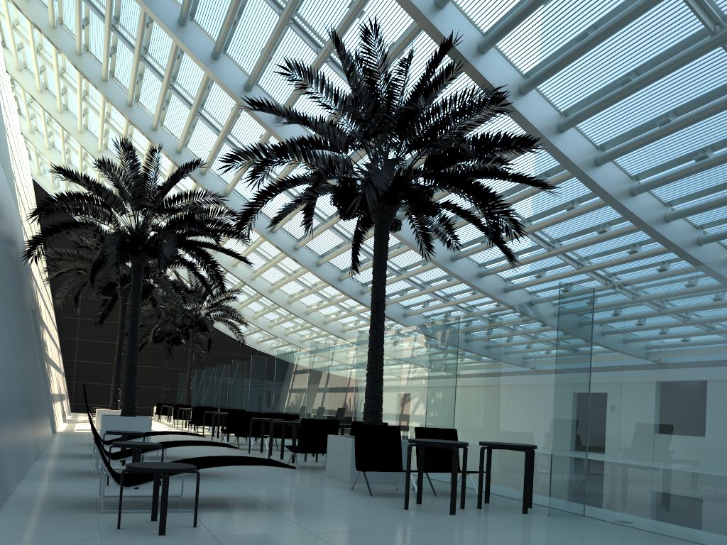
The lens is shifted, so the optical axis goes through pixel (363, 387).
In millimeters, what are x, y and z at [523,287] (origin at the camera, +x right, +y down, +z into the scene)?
(4371, -2748, 16901)

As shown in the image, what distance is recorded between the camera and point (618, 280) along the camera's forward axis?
1503 cm

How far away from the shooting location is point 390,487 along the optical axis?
28.9 feet

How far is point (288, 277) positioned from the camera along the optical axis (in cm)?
2479

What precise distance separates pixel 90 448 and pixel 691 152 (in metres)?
12.3

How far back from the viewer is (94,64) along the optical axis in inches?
743

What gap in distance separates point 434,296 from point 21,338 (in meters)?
12.9

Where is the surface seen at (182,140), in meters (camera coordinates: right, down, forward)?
(-5.52, -7.55, 18.92)

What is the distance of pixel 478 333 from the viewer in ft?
30.5

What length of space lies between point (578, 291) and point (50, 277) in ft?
55.7

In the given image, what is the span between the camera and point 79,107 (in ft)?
72.6

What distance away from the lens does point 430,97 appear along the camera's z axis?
792 centimetres

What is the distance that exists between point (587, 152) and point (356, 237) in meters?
4.34

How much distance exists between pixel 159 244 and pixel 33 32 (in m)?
12.1

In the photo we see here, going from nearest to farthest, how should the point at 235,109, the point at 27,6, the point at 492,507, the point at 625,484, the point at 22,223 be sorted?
the point at 625,484 → the point at 492,507 → the point at 235,109 → the point at 22,223 → the point at 27,6

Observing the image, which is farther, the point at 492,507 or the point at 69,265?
the point at 69,265

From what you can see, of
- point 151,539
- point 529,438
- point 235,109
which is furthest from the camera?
point 235,109

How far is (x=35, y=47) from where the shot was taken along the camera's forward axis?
67.8 ft

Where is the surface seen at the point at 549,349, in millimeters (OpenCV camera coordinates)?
(2355, -484, 7851)

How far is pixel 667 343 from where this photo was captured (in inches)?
246

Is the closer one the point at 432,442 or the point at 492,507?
the point at 432,442

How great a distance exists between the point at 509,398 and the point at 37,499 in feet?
19.1
